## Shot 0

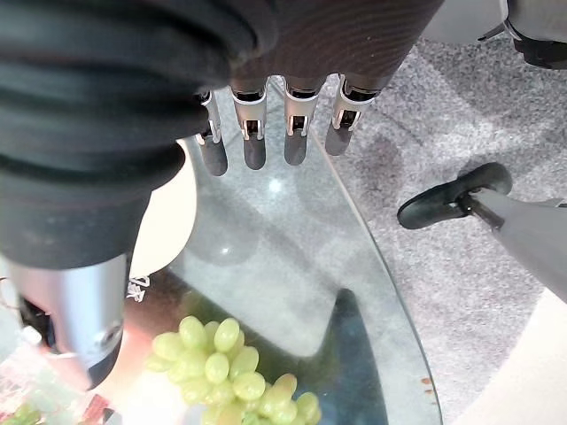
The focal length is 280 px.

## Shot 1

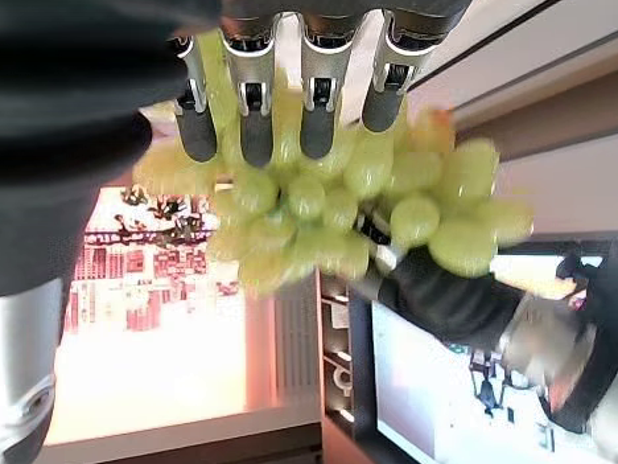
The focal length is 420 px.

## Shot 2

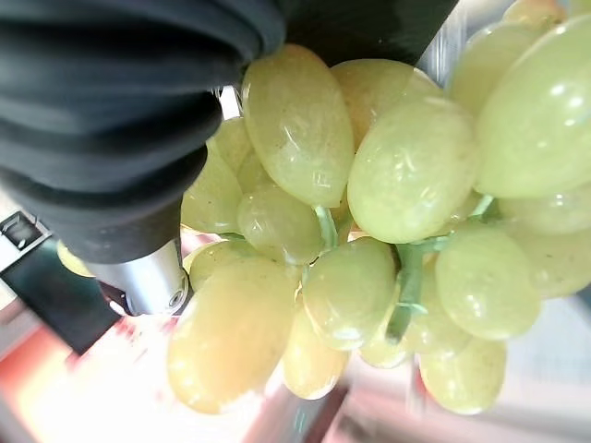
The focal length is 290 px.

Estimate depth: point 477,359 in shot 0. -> ~80.9 centimetres
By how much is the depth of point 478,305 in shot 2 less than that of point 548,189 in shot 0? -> 47.8 centimetres
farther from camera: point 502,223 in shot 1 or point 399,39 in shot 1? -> Point 502,223 in shot 1
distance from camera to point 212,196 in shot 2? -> ~10.1 centimetres
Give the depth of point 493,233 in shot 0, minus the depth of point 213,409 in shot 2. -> 36.8 centimetres
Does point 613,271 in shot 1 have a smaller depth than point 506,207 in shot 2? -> No
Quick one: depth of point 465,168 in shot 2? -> ~6.3 centimetres
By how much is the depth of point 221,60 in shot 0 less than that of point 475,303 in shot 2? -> 2.6 centimetres
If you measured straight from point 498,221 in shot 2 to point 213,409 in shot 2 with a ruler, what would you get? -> ~9.3 centimetres
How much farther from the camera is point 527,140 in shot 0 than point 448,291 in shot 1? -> 30.6 centimetres
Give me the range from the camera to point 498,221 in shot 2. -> ~8.2 centimetres
